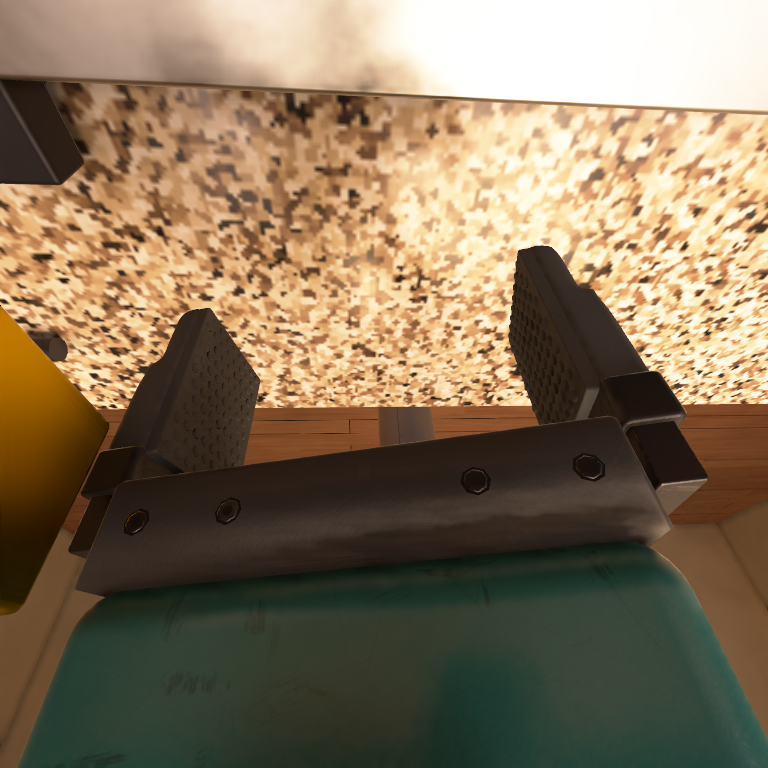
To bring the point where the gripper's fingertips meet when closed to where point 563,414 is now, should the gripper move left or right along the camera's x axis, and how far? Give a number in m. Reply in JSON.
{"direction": "right", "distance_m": 0.048}

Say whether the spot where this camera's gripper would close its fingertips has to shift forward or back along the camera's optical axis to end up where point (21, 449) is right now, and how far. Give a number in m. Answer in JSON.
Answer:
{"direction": "back", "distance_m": 0.064}

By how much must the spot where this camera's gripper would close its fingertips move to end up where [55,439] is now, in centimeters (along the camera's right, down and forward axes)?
(-5.9, 3.1, -5.6)

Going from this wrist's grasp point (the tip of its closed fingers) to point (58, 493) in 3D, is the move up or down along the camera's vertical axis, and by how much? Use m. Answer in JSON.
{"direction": "down", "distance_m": 0.042}

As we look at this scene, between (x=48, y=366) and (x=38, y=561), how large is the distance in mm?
36

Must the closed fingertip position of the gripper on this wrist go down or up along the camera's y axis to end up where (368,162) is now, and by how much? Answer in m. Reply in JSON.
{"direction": "up", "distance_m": 0.070}

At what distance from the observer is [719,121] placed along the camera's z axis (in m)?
0.150

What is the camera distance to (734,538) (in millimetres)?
3444

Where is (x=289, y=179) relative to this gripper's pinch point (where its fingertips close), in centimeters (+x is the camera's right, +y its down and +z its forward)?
(-3.5, -6.5, 2.9)

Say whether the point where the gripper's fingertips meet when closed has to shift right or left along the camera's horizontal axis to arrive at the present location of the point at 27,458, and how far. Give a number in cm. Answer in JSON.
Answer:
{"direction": "left", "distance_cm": 5.8}

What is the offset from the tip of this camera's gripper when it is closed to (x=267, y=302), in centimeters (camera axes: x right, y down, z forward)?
(-5.9, -2.4, 7.8)

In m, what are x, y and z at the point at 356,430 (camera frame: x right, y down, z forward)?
(-0.149, 0.252, 2.058)

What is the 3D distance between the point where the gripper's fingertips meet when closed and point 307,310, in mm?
94

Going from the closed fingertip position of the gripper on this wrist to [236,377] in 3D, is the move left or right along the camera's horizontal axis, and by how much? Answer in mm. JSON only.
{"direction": "left", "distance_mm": 45}

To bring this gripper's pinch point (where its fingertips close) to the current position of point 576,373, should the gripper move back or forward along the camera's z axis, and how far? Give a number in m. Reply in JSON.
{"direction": "back", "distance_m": 0.049}

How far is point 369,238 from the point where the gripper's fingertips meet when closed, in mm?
71

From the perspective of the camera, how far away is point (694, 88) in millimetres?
120

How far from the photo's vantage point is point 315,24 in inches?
4.11

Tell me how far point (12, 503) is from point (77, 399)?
23mm

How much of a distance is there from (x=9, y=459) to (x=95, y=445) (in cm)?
2.1
